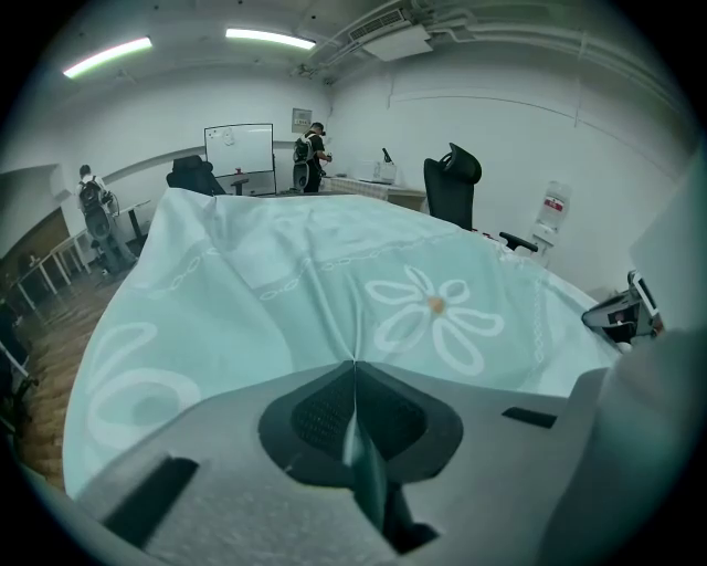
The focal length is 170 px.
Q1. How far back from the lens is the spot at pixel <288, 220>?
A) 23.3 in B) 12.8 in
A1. B

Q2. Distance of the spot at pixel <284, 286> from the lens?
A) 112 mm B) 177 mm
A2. B

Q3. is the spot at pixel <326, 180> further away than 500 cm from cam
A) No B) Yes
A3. A

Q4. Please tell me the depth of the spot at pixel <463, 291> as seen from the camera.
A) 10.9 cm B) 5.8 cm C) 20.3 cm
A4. C

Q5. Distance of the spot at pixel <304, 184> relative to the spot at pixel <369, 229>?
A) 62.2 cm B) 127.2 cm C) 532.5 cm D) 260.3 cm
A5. D

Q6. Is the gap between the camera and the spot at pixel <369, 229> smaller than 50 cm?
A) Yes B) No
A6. A

